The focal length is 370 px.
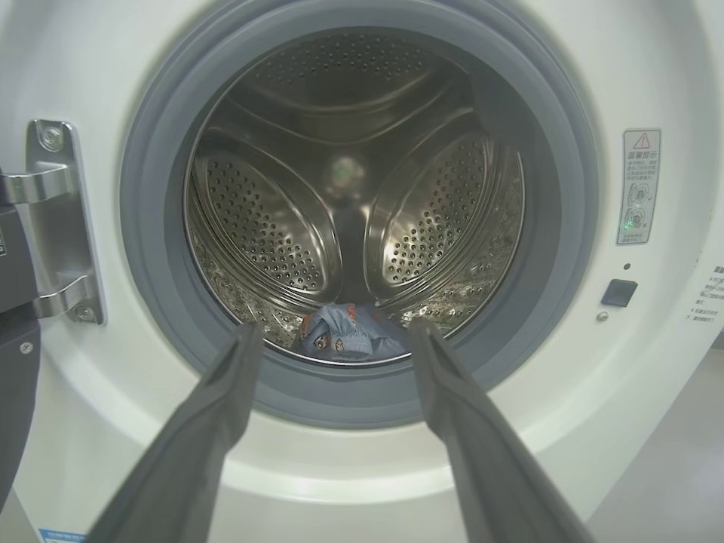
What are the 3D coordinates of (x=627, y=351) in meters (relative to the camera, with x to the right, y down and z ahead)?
(0.213, 0.065, 0.299)

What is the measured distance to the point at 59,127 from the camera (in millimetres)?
194

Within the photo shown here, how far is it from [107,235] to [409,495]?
0.338 metres

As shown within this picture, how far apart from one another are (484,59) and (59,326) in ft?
1.075

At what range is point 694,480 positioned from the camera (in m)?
0.696

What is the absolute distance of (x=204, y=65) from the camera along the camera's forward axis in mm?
189

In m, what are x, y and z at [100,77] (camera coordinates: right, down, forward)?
(-0.144, -0.107, 0.188)

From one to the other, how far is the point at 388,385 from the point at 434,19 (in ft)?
0.933

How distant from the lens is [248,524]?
34.9cm

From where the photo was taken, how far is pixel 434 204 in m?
0.539

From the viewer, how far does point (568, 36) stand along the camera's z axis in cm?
20.0

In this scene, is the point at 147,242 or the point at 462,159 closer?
the point at 147,242

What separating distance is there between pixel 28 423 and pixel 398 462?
29.2cm

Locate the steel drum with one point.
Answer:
[346,188]

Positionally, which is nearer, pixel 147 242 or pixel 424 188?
pixel 147 242

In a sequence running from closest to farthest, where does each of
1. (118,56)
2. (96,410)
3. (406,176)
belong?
(118,56), (96,410), (406,176)

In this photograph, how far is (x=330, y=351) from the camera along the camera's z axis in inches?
14.64

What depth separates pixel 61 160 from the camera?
0.660 ft
